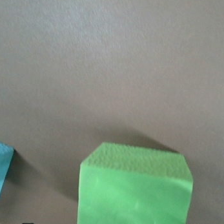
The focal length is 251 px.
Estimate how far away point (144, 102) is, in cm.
18.2
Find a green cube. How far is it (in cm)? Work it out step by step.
Location: (134, 208)
Endpoints: (78, 197), (187, 217)
Apparent size = √((187 − 78)² + (217 − 197)²) = 111 px
Physical size ≈ 5.9 cm
Depth = focal length × physical size ÷ apparent size = 251 × 5.9 ÷ 111 = 13.3 cm
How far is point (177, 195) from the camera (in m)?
0.130
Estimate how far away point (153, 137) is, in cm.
18.7
